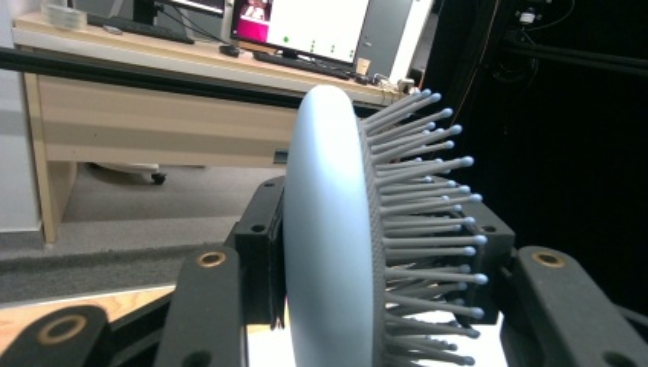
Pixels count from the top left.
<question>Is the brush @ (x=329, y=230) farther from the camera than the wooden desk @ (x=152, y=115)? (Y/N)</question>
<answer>N</answer>
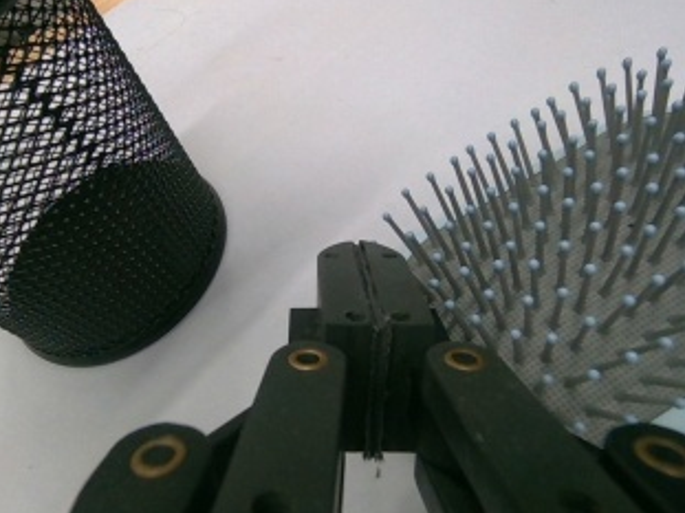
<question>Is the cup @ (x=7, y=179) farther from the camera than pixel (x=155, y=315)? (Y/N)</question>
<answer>N</answer>
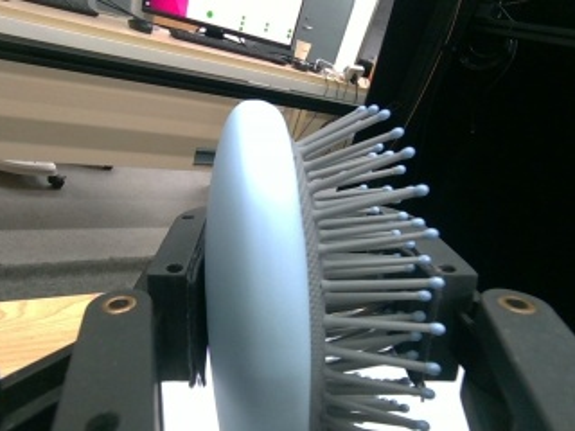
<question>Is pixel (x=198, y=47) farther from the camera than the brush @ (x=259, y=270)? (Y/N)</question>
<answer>Y</answer>
